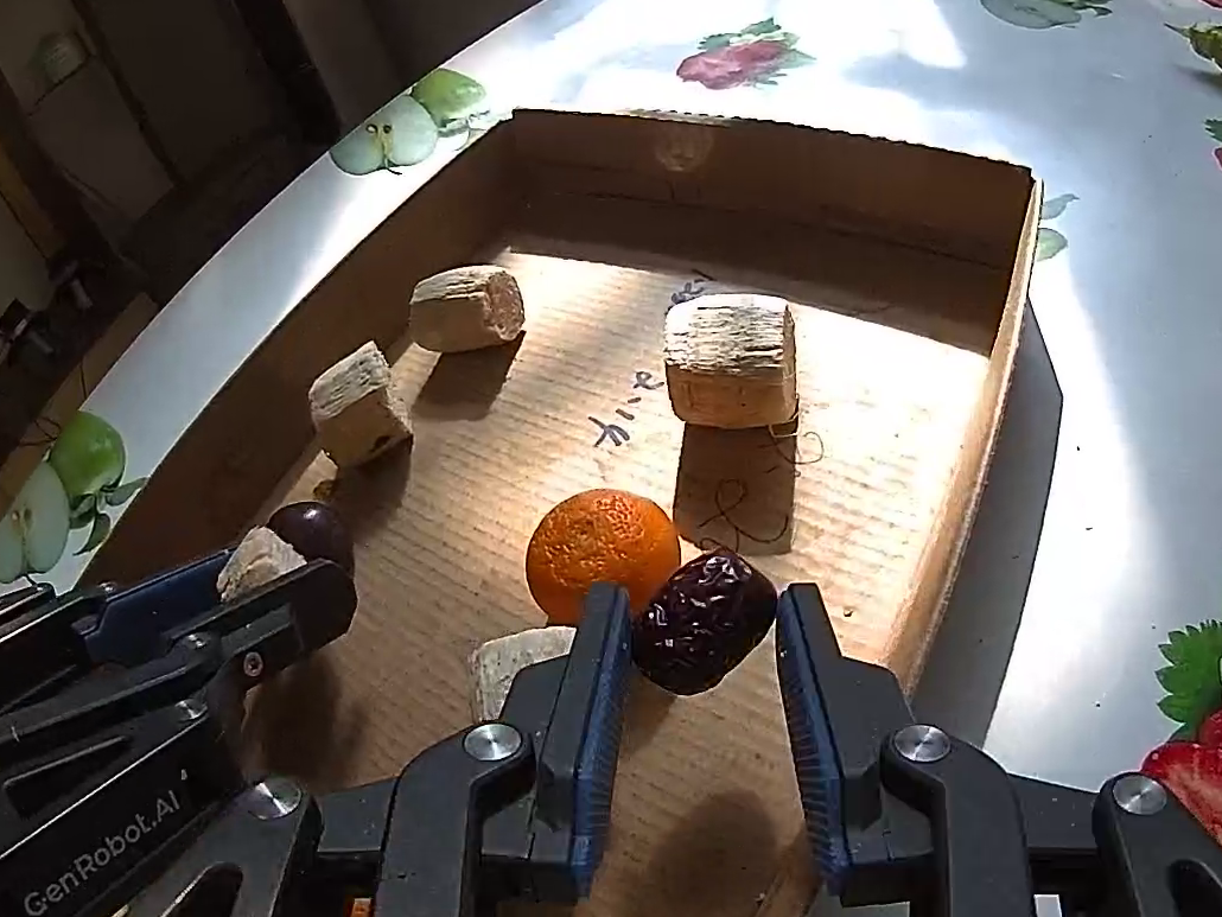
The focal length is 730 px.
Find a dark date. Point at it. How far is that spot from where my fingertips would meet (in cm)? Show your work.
Where the fingertips would meet: pixel (700, 614), depth ≈ 12.9 cm
Dark date: pixel (715, 609), depth ≈ 11.6 cm
Forward = object depth − fingertip depth = 11.6 − 12.9 = -1.3 cm
Right of the fingertips ≈ 0.2 cm
Down from the fingertips ≈ -0.5 cm
Total distance = √(forward² + right² + down²) = √((-1.3)² + 0.2² + (-0.5)²) = 1.4 cm
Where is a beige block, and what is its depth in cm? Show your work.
Location: (729, 346)
Edges: (727, 294), (732, 428)
Apparent span = √((732 − 727)² + (428 − 294)²) = 134 px
True span ≈ 3.3 cm
Distance = focal length × true span ÷ apparent span = 730 × 3.3 ÷ 134 = 18.0 cm
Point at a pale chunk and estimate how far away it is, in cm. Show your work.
Location: (458, 309)
Edges: (458, 267), (471, 349)
Apparent span = √((471 − 458)² + (349 − 267)²) = 83 px
True span ≈ 2.6 cm
Distance = focal length × true span ÷ apparent span = 730 × 2.6 ÷ 83 = 22.9 cm
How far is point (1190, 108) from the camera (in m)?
0.260
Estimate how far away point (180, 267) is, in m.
1.307
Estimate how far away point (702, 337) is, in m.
0.173
